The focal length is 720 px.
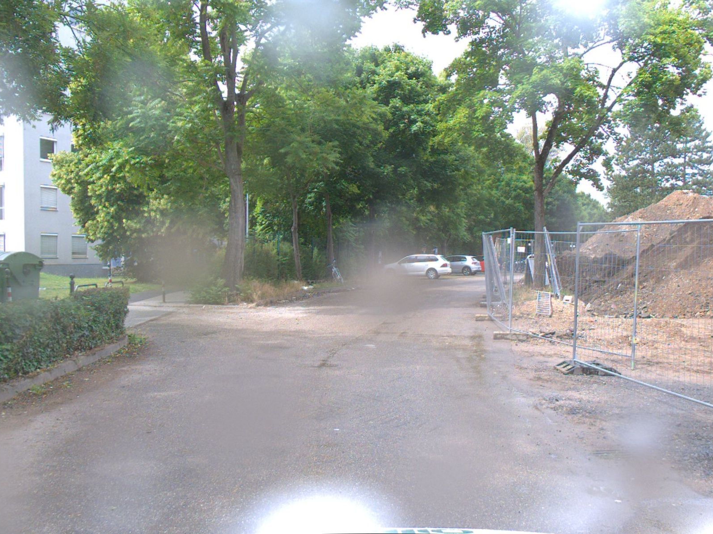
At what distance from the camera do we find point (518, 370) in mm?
10017

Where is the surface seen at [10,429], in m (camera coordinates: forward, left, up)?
(6.28, 2.96, -1.33)

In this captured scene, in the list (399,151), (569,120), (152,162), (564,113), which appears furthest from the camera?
(399,151)

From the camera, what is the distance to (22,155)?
155ft

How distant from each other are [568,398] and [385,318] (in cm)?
961

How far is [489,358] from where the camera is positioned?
35.9ft

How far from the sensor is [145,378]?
906 centimetres

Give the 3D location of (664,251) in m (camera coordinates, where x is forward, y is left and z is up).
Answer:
(20.77, -9.00, 0.43)

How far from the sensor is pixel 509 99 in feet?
69.3

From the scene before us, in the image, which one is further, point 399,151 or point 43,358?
point 399,151

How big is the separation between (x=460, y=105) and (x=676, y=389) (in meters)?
14.6

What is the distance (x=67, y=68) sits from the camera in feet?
34.7

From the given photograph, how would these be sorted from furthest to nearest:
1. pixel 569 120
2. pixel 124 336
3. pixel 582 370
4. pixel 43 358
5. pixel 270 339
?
pixel 569 120 → pixel 270 339 → pixel 124 336 → pixel 582 370 → pixel 43 358

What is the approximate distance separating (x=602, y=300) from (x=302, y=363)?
12.7m

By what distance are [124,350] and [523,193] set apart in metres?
61.4

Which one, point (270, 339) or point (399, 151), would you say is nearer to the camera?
point (270, 339)

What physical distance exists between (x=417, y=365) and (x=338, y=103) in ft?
45.6

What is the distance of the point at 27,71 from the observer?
8.74 meters

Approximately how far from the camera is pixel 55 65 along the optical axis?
10091mm

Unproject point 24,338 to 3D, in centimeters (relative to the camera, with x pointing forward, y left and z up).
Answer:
(808, 366, -75)

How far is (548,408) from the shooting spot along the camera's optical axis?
7490 millimetres

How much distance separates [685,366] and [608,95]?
1154cm

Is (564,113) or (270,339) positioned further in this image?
(564,113)
